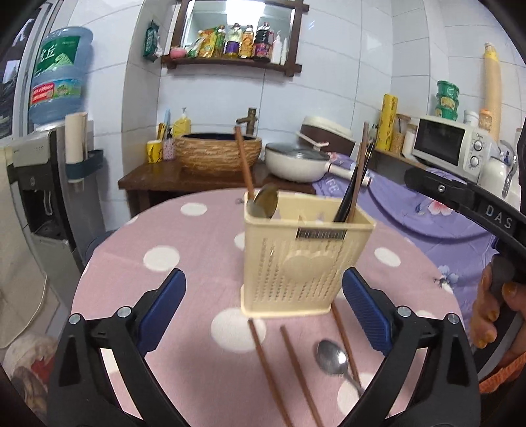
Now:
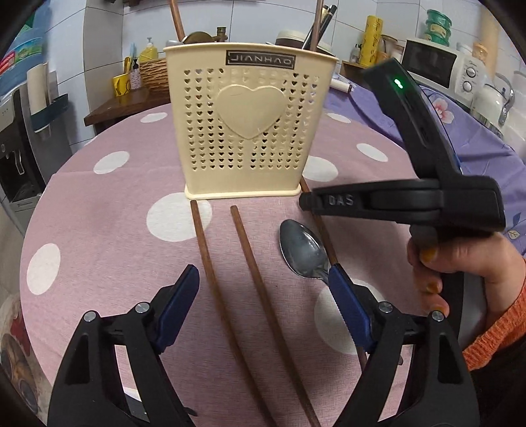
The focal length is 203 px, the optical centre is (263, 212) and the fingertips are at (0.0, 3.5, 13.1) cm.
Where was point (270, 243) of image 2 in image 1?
[309, 354]
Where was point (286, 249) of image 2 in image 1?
[321, 361]
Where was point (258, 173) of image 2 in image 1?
[302, 302]
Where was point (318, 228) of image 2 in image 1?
[342, 340]
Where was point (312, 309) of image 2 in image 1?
[336, 396]
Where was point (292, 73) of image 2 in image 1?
[341, 243]
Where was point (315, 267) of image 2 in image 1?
[341, 372]
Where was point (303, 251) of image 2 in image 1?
[333, 362]
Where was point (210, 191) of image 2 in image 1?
[262, 311]
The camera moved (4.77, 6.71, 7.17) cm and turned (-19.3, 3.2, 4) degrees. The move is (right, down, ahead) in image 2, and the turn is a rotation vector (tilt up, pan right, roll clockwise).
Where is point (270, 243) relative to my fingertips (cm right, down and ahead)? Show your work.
In image 1: (309, 354)
Lens distortion: too large to triangulate
Depth ≈ 18.1 cm
Right of the camera = (x - centre x) × depth / focal length = (270 - 263) × 18.1 / 203 = 0.6 cm
Down from the camera = (y - centre y) × depth / focal length = (243 - 212) × 18.1 / 203 = 2.8 cm
Offset = (right, down, depth) - fingertips = (0.6, 2.8, 18.1) - (0.0, 3.5, 13.1) = (0.6, -0.7, 5.0) cm
Between the fingers? no
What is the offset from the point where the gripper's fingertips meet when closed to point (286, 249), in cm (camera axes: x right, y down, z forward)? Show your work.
In image 1: (321, 361)
Lens distortion: too large to triangulate
Depth ≈ 16.1 cm
Right of the camera = (x - centre x) × depth / focal length = (286 - 263) × 16.1 / 203 = 1.8 cm
Down from the camera = (y - centre y) × depth / focal length = (249 - 212) × 16.1 / 203 = 2.9 cm
Offset = (right, down, depth) - fingertips = (1.8, 2.9, 16.1) - (0.0, 3.5, 13.1) = (1.8, -0.6, 3.0) cm
Between the fingers? no
